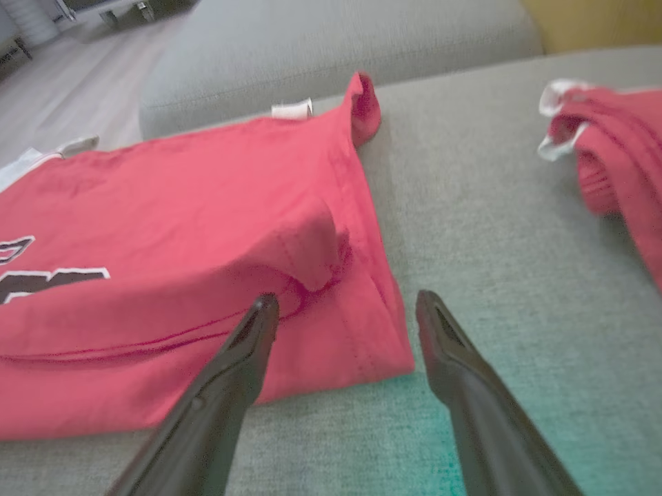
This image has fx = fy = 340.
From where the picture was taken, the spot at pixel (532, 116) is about 21.1 centimeters away.
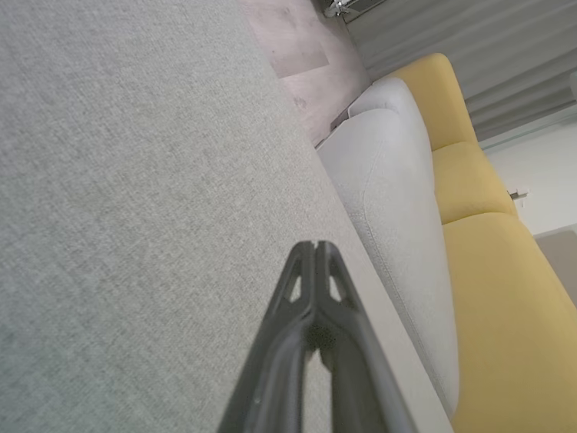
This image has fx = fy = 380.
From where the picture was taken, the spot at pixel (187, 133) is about 20.2 centimeters away.
